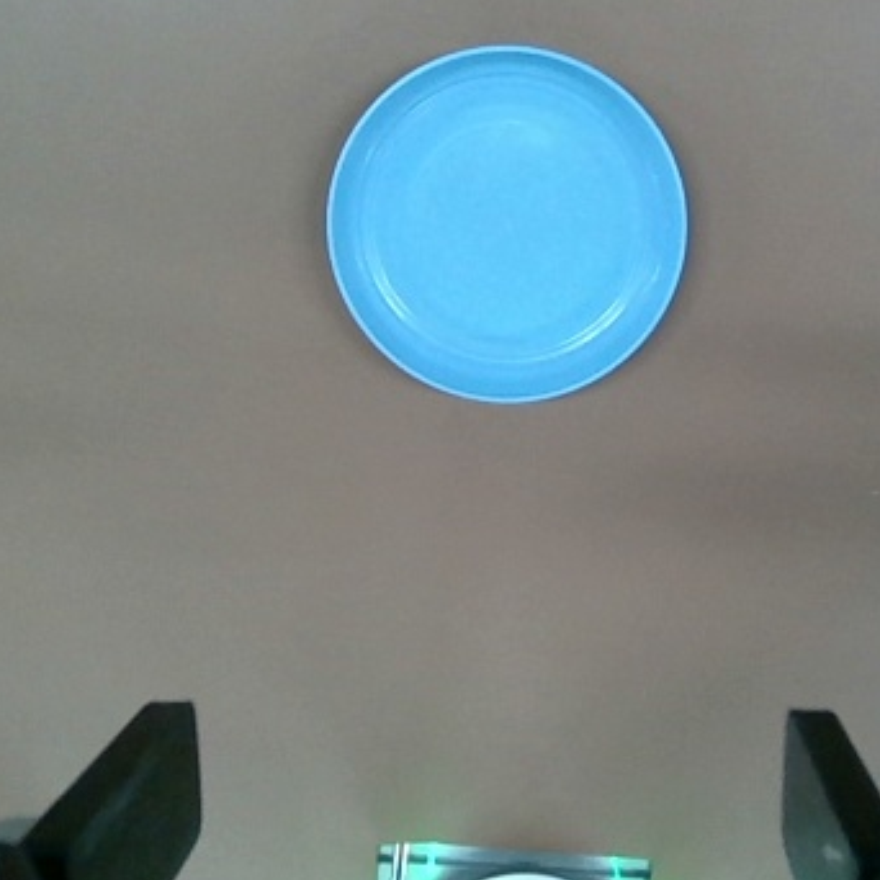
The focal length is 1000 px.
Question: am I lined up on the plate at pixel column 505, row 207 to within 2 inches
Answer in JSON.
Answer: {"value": false}

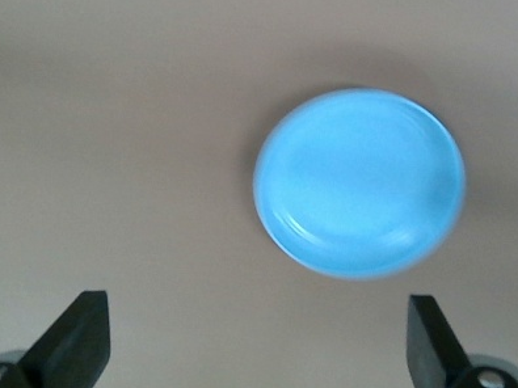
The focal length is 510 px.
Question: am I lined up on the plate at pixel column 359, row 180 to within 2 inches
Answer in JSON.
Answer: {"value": false}

